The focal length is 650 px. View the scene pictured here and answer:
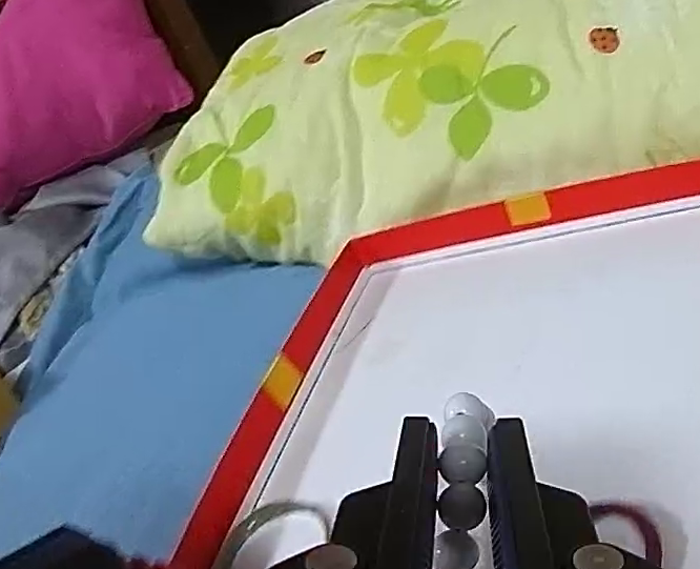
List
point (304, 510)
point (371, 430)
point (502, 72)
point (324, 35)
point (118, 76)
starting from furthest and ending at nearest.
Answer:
point (118, 76) > point (324, 35) > point (502, 72) > point (371, 430) > point (304, 510)

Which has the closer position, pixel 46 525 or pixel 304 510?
pixel 304 510

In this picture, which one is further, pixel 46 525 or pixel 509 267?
pixel 46 525

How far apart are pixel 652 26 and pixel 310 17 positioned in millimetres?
375

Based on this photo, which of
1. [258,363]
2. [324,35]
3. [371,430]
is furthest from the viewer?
[324,35]

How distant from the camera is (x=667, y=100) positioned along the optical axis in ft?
1.079

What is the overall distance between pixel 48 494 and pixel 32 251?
0.400 meters

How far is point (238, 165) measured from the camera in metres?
0.501

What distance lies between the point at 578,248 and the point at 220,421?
24.4cm

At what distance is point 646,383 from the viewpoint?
25.4cm

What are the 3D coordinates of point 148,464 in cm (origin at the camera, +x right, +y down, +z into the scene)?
(-13.4, 11.6, 39.8)

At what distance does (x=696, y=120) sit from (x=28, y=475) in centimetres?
54.0

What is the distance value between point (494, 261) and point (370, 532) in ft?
1.017

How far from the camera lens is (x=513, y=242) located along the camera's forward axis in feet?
1.268

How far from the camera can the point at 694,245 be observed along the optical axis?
0.304 metres

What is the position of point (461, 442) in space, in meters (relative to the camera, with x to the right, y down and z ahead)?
(0.021, 0.031, 0.122)

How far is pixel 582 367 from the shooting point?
281 millimetres

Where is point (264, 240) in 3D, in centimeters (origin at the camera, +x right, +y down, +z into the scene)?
(-6.7, -3.4, 50.3)

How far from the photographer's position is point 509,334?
0.325 m

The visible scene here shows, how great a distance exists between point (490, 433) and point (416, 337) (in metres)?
0.246

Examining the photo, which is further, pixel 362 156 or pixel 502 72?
pixel 362 156

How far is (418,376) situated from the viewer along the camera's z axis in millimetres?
334

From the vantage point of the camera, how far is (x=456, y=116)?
0.410m
